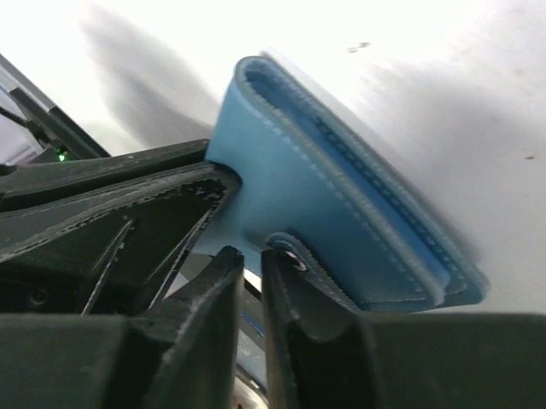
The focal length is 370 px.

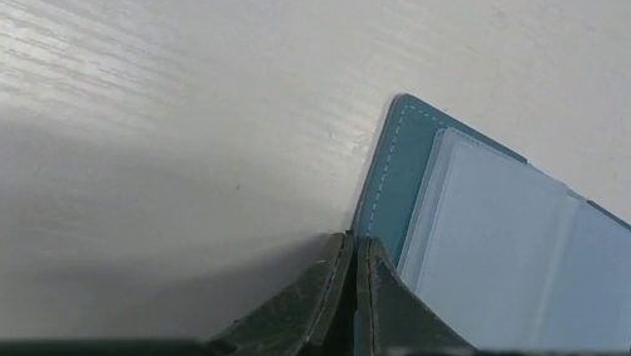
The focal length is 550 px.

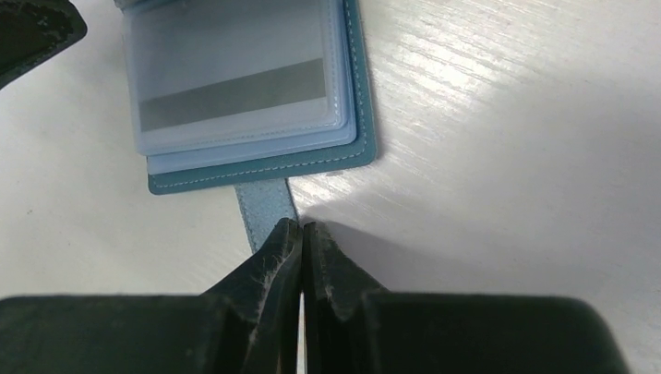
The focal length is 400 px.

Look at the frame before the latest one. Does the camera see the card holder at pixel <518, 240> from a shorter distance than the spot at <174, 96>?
No.
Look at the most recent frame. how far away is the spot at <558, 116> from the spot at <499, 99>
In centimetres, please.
They're about 1.7 cm apart.
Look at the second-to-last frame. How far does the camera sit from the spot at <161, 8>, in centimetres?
Looks like 12.7 cm.
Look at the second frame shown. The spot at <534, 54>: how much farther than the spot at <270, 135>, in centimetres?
4.7 cm, approximately.
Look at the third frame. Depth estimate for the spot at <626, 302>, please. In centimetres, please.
I'd estimate 12.0 cm.
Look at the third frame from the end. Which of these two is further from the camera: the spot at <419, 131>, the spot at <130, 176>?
Probably the spot at <130, 176>.
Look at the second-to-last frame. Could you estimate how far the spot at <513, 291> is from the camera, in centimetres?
Approximately 18.3 cm.
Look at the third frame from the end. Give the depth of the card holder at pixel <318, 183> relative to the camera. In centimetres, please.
It's about 9.9 cm away.
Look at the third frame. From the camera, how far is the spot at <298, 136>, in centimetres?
Roughly 14.2 cm from the viewpoint.
